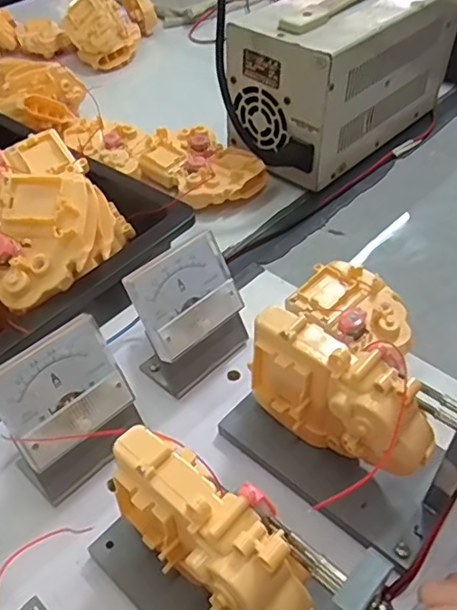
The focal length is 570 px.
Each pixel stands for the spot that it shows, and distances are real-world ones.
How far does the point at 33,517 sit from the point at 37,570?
0.028 meters

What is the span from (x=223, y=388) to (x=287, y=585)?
0.501 ft

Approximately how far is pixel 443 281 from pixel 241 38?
0.303 meters

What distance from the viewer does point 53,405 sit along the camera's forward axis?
0.956ft

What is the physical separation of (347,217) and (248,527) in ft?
1.406

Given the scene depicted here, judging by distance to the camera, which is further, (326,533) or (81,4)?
(81,4)

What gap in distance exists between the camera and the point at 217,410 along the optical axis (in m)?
0.346

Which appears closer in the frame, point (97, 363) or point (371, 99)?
point (97, 363)

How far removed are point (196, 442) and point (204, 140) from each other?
0.391 meters

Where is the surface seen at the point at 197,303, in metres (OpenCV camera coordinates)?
(-0.019, -0.001, 0.346)

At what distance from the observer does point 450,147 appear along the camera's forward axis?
2.181ft

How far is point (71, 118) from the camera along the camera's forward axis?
2.136 ft

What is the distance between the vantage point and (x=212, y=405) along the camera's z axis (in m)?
0.350

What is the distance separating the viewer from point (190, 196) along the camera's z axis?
22.30 inches

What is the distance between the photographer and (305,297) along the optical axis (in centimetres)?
46.6

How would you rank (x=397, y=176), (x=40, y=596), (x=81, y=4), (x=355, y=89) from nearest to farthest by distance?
(x=40, y=596) → (x=355, y=89) → (x=397, y=176) → (x=81, y=4)

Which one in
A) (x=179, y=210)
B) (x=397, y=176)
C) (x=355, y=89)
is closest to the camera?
(x=179, y=210)

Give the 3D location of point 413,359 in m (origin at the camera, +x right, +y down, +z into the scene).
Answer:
(0.147, 0.043, 0.461)

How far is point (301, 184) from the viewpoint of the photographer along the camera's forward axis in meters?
0.604

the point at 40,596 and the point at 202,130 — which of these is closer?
the point at 40,596

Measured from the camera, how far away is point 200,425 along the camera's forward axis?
34.2 centimetres

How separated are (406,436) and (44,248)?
9.89 inches

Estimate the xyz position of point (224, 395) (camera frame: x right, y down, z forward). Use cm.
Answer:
(-0.2, 5.6, 35.3)
